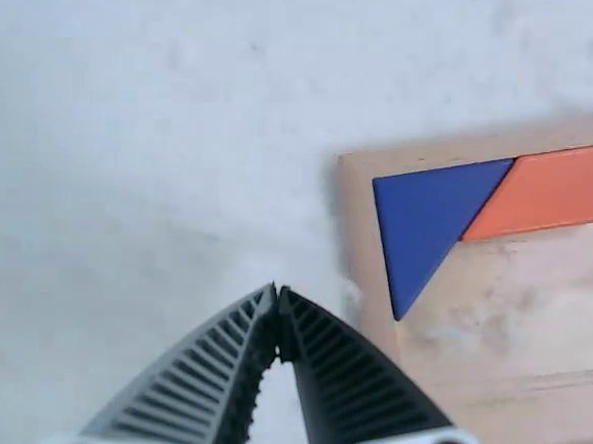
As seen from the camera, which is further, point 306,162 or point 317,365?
point 306,162

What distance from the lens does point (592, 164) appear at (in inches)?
6.00

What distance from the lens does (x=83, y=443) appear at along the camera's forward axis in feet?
0.253

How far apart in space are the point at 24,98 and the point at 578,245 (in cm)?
18.8

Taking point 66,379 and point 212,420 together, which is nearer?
point 212,420

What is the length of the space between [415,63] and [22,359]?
0.532ft

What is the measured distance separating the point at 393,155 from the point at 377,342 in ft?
0.199

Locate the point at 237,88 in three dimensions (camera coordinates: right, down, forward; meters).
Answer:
(-0.019, -0.044, 0.153)

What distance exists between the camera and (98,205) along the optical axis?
0.504 feet

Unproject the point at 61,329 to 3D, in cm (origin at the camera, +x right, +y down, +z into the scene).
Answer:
(-7.8, 3.5, 15.5)

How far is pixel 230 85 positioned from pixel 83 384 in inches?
4.32

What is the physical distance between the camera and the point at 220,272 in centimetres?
15.4

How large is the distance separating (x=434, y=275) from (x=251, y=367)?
0.076 metres

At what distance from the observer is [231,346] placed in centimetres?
10.5

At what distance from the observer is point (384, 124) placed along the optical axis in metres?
0.153

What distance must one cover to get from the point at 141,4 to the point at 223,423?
13.1 cm

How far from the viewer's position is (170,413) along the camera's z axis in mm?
88

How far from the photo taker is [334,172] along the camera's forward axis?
0.154 meters

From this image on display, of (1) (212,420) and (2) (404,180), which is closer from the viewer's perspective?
(1) (212,420)

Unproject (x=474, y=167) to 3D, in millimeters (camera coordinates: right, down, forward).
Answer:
(56, -18, 150)

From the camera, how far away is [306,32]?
6.00 inches
